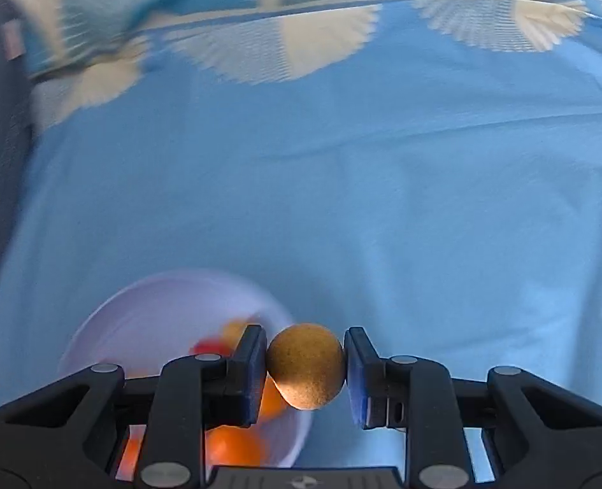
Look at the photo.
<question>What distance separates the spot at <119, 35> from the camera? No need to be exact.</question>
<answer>20 inches</answer>
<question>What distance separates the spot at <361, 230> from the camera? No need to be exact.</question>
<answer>15 inches</answer>
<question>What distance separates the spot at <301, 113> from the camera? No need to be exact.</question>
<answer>18 inches</answer>
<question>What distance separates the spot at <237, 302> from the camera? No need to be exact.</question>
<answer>14 inches</answer>
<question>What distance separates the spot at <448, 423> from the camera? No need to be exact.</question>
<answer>3 inches</answer>
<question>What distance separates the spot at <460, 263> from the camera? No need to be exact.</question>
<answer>14 inches</answer>
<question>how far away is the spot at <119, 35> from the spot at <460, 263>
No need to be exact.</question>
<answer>18 inches</answer>
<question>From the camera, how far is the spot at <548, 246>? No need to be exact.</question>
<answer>14 inches</answer>
